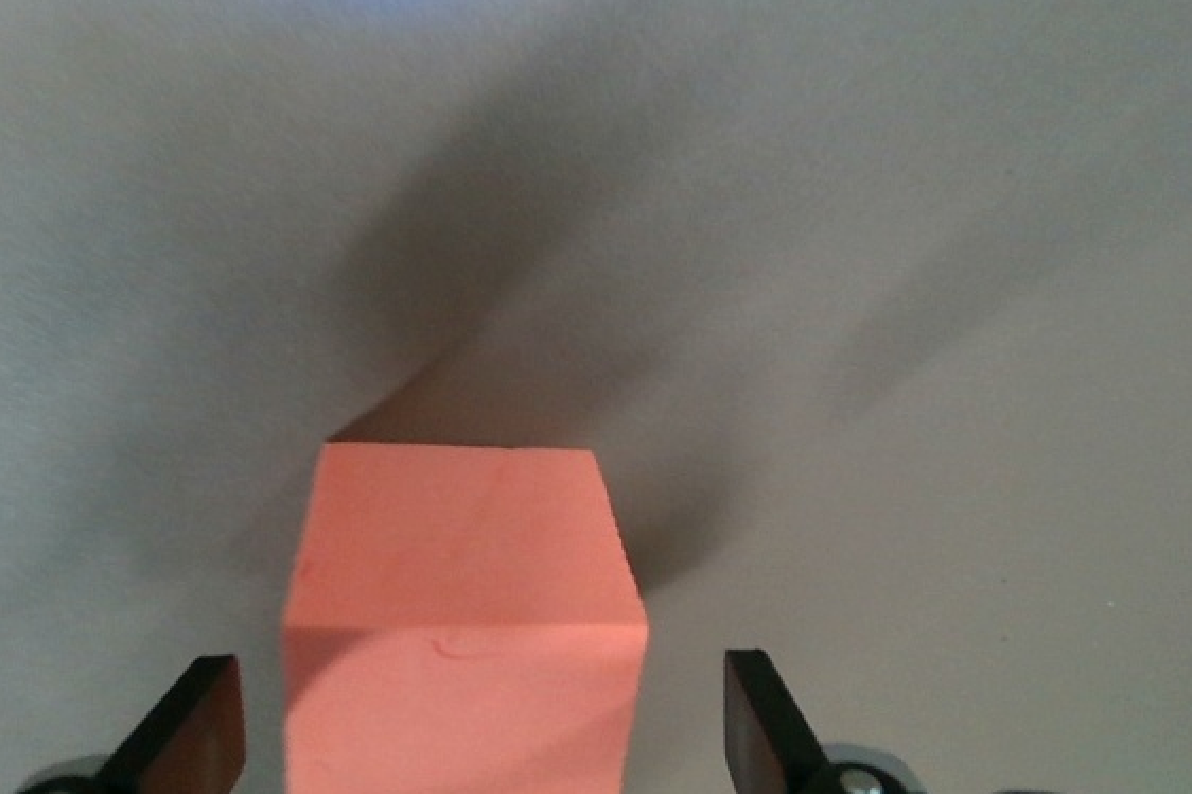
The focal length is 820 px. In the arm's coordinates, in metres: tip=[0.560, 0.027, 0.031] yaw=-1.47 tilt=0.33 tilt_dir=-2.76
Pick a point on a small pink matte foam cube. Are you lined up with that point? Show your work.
Small pink matte foam cube: at (465, 625)
Spot straight below the gripper: (485, 663)
Gap right in the image ≈ -0.003 m
Gap up in the image ≈ 0.026 m
Image right, in the arm's axes = (cos(yaw), sin(yaw)) = (cos(-1.47), sin(-1.47)) = (0.101, -0.995)
Image up, in the arm's axes = (-sin(yaw), cos(yaw)) = (0.995, 0.101)
Move = gap right × image right + gap up × image up = -0.003 × (0.101, -0.995) + 0.026 × (0.995, 0.101) = (0.026, 0.006) m
Goal = tip + move = (0.560, 0.027) + (0.026, 0.006) = (0.586, 0.033) m
Distance to move = √(0.026² + 0.006²) = 0.027 m
Lined up (within 0.02 m)? 0.027 ≥ 0.02, so no
